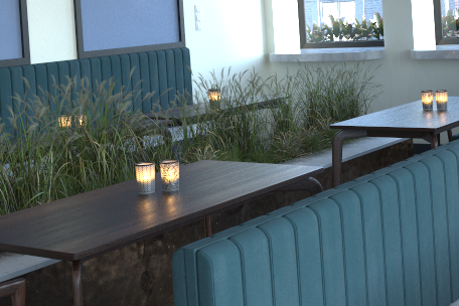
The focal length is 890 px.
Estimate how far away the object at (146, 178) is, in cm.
361.4
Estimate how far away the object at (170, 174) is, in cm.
363.9
